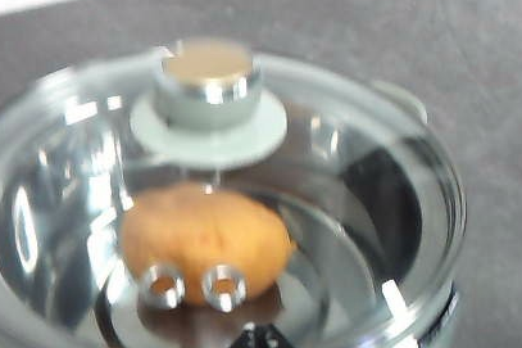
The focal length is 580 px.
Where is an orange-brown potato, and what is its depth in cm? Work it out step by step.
Location: (184, 226)
Edge pixels: (131, 208), (276, 277)
Size in the image = sqrt((276 - 131)^2 + (277 - 208)^2) = 161 px
True size ≈ 8.8 cm
Distance from the camera = focal length * true size / size in the image = 580 * 8.8 / 161 = 31.7 cm
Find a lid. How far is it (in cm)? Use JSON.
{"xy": [162, 200], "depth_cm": 32.0}
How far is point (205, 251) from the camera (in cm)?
29.4
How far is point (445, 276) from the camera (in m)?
0.246
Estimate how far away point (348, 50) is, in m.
0.668
